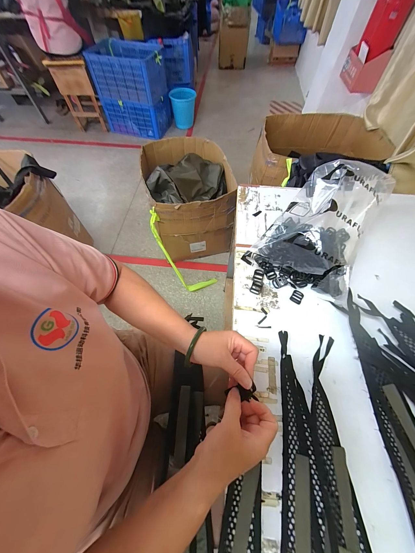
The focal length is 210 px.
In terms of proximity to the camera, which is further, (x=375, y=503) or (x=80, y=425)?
(x=375, y=503)

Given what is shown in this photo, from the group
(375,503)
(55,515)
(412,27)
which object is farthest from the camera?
(412,27)

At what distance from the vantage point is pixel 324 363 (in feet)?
1.42

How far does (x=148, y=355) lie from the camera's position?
1.595 ft

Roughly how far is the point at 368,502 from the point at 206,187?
1224mm

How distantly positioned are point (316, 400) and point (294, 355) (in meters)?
0.09

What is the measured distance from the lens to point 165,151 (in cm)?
130.7

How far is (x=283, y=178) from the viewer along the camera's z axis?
43.11 inches

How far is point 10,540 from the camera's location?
0.16 m

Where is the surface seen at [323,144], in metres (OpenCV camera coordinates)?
(0.793, -0.906, 1.415)

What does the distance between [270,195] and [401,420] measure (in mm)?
630

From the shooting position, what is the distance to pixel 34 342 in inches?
7.89

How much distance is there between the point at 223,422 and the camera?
0.27m

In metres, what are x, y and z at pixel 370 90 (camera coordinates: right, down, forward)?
(1.060, -1.216, 1.347)

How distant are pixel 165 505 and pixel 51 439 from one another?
0.514 feet

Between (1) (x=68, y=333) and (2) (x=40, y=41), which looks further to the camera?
(2) (x=40, y=41)

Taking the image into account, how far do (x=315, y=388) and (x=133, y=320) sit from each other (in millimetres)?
370

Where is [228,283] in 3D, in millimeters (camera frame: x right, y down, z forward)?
(115, 38, 1159)

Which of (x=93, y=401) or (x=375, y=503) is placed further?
(x=375, y=503)

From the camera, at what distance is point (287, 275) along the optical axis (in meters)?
0.53

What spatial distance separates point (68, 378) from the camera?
22.4 centimetres

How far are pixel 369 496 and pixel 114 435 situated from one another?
0.41 meters

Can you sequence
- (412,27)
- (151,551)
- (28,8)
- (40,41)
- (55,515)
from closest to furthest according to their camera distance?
(55,515) → (151,551) → (412,27) → (28,8) → (40,41)
